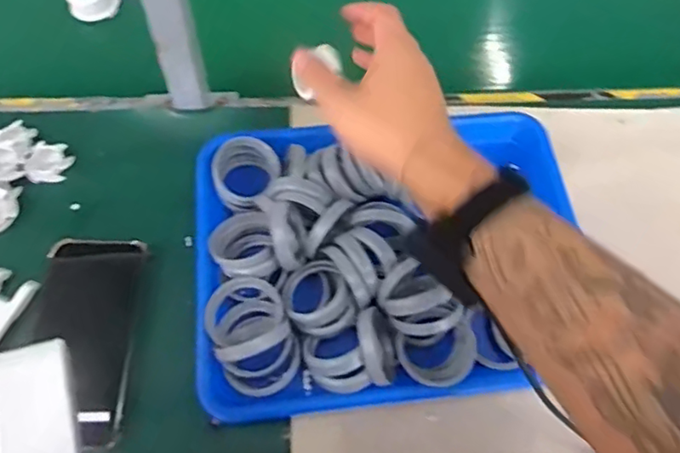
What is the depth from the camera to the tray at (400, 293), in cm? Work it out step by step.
Opposite edges: (193, 217), (575, 217)
True size parallel to the image plane ≈ 32.1 cm
Size in pixels = 575 - 193 = 382 px
Focal length ≈ 590 px
Depth = focal length * true size / size in pixels = 590 * 32.1 / 382 = 49.6 cm
